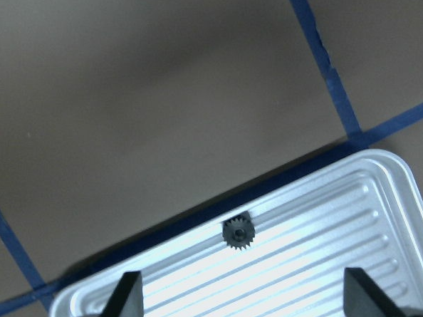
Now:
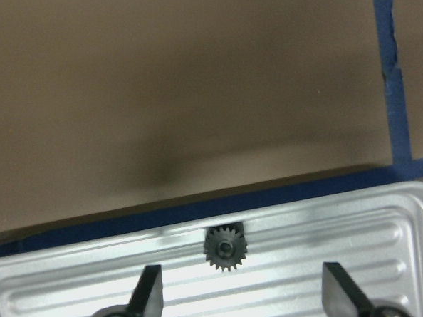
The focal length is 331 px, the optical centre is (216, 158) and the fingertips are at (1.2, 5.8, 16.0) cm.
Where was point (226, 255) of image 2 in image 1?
[240, 238]
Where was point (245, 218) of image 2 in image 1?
[248, 207]
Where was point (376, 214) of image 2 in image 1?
[345, 180]
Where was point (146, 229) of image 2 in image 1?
[179, 234]
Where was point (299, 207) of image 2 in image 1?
[286, 190]
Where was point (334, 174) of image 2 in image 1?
[306, 159]
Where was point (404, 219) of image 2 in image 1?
[368, 177]
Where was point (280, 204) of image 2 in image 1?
[271, 191]
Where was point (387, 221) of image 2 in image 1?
[355, 182]
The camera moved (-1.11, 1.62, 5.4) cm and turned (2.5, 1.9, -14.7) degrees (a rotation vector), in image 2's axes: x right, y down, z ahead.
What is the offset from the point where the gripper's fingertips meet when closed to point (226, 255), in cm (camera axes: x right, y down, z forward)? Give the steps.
In image 1: (240, 238)
Lens distortion: small
Without the rotation = (240, 238) rotated by (-2.5, -1.9, 14.7) degrees = (206, 255)
Shift in x = 206 - 226 = -20 px
Pixels from centre = 206 - 216 = -10 px
Depth = (focal length · move right - pixels from centre · move ahead) / shift = (331 · (-1.11) - (-10) · 5.4) / (-20) = (-367.41 - (-54)) / (-20) = -313.41 / (-20) = 15.7 cm
Right of the camera = (x - centre x) · depth / focal length = (226 - 216) · 15.7 / 331 = 0.5 cm
Down from the camera = (y - centre y) · depth / focal length = (255 - 158) · 15.7 / 331 = 4.6 cm
From the fingertips = (right, down, depth) - fingertips = (0.5, 4.6, 15.7) - (1.2, 5.8, 16.0) = (-0.7, -1.2, -0.3) cm
Between the fingers? maybe
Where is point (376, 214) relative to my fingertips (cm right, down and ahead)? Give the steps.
In image 1: (345, 180)
Lens distortion: small
Without the rotation = (345, 180) rotated by (-2.5, -1.9, 14.7) degrees = (322, 225)
Shift in x = 322 - 376 = -54 px
Pixels from centre = 322 - 216 = 106 px
Depth = (focal length · move right - pixels from centre · move ahead) / shift = (331 · (-1.11) - 106 · 5.4) / (-54) = (-367.41 - 572.4) / (-54) = -939.81 / (-54) = 17.4 cm
Right of the camera = (x - centre x) · depth / focal length = (376 - 216) · 17.4 / 331 = 8.4 cm
Down from the camera = (y - centre y) · depth / focal length = (214 - 158) · 17.4 / 331 = 2.9 cm
From the fingertips = (right, down, depth) - fingertips = (8.4, 2.9, 17.4) - (1.2, 5.8, 16.0) = (7.2, -2.9, 1.4) cm
Between the fingers? no
